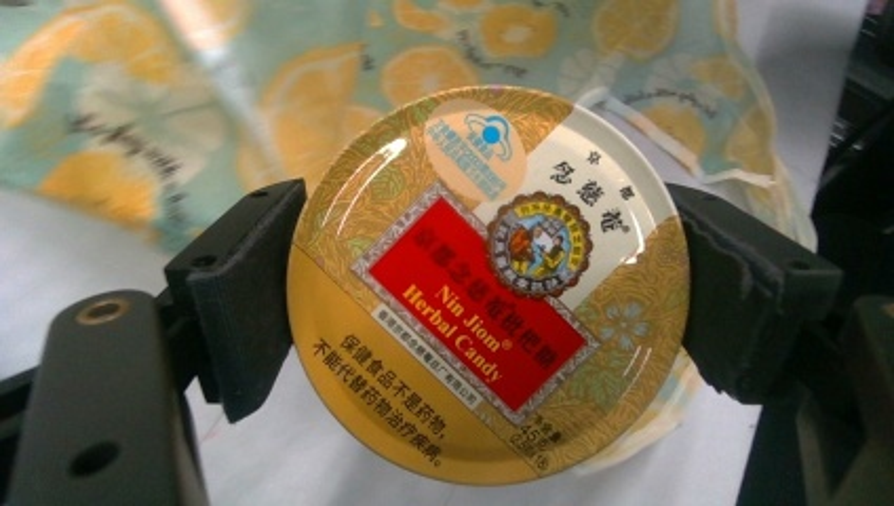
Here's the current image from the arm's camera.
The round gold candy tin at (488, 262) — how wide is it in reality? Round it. 6 cm
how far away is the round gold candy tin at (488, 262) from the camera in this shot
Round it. 7 cm
